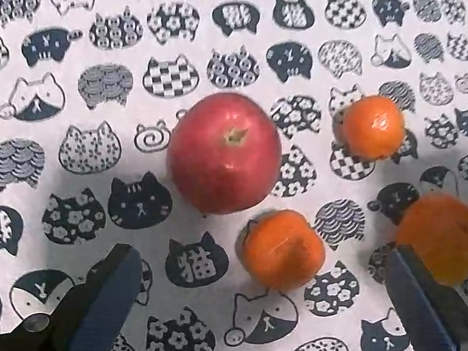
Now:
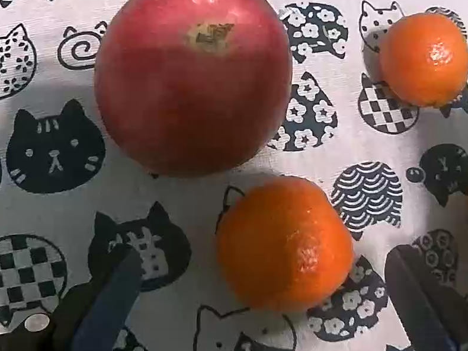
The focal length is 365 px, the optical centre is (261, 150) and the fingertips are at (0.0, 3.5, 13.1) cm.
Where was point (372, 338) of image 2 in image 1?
[350, 315]
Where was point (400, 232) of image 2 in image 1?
[364, 244]
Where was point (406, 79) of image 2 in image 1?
[359, 143]
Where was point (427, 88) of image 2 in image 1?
[373, 149]
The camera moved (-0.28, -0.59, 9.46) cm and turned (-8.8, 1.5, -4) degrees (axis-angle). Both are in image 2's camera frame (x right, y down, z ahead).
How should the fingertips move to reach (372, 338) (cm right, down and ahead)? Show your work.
Same point in image 1: (350, 315)
Lens distortion: large, but it has little effect on this depth
Without the rotation = (350, 315) rotated by (8.8, -1.5, 4) degrees = (326, 256)
Disparity in y = 256 - 338 = -82 px
Pixels from centre = 256 - 150 = 106 px
Depth = (focal length * move down - pixels from centre * move ahead) / disparity = (365 * (-0.59) - 106 * 9.46) / (-82) = (-215.35 - 1002.76) / (-82) = -1218.11 / (-82) = 14.9 cm
Right of the camera ~ 5.2 cm
Down from the camera ~ 8.9 cm
Offset = (right, down, depth) - fingertips = (5.2, 8.9, 14.9) - (0.0, 3.5, 13.1) = (5.2, 5.4, 1.8) cm
Between the fingers? no
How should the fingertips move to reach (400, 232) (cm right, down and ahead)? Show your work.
Same point in image 1: (364, 244)
Lens distortion: large, but it has little effect on this depth
Without the rotation = (364, 244) rotated by (8.8, -1.5, 4) degrees = (346, 192)
Disparity in x = 346 - 400 = -54 px
Pixels from centre = 346 - 261 = 85 px
Depth = (focal length * move right - pixels from centre * move ahead) / disparity = (365 * (-0.28) - 85 * 9.46) / (-54) = (-102.2 - 804.1) / (-54) = -906.3 / (-54) = 16.8 cm
Right of the camera ~ 6.9 cm
Down from the camera ~ 4.1 cm
Offset = (right, down, depth) - fingertips = (6.9, 4.1, 16.8) - (0.0, 3.5, 13.1) = (6.9, 0.6, 3.7) cm
Between the fingers? no
